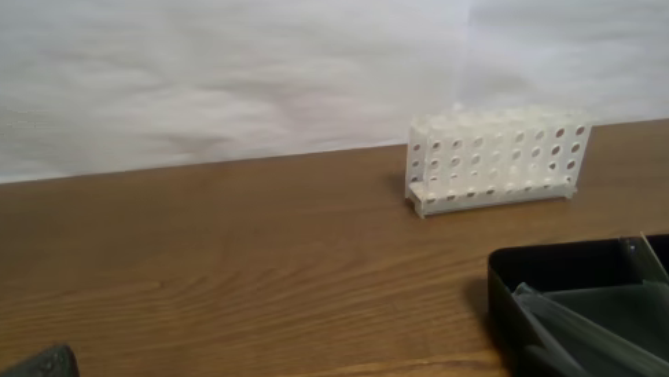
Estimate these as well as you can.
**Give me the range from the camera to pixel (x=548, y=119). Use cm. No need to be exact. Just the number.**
48

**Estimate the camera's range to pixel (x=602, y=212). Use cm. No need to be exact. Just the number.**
48

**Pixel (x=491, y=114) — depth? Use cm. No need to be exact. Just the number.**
49

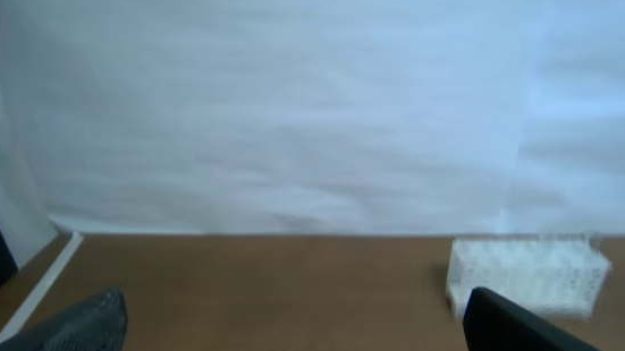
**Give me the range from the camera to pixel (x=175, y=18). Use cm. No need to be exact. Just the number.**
53

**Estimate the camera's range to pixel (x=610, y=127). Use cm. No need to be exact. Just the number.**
59

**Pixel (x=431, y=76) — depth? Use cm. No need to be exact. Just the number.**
56

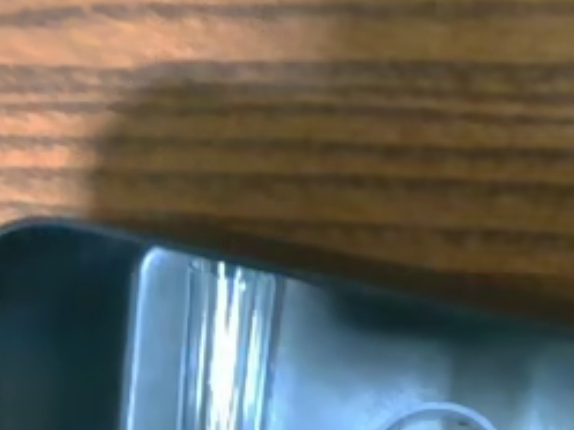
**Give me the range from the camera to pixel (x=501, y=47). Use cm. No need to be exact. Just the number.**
14

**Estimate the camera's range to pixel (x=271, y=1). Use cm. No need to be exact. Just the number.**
15

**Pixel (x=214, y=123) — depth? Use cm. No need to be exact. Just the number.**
16

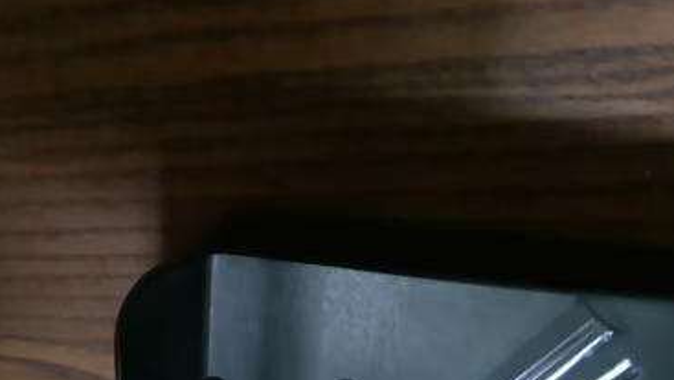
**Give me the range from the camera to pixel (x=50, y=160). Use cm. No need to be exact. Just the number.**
14

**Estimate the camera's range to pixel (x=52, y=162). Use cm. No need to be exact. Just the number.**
14

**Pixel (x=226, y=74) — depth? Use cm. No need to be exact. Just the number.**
14

